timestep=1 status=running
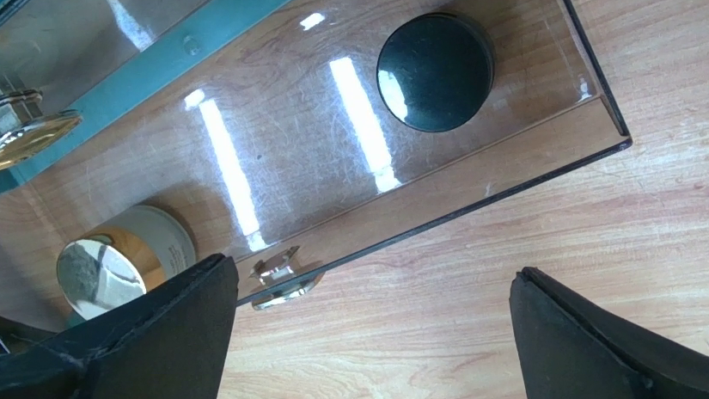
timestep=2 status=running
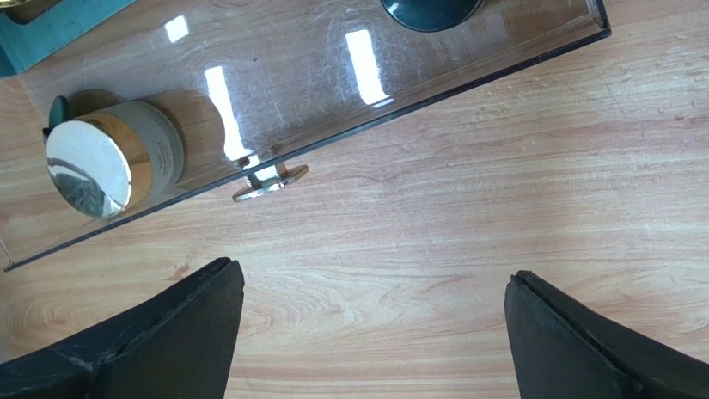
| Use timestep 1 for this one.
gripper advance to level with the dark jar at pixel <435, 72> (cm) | 10 |
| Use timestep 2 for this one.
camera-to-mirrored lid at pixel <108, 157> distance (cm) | 28 |
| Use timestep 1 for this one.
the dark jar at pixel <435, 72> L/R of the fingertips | right |
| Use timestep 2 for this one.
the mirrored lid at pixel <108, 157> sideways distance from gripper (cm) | 14 to the left |
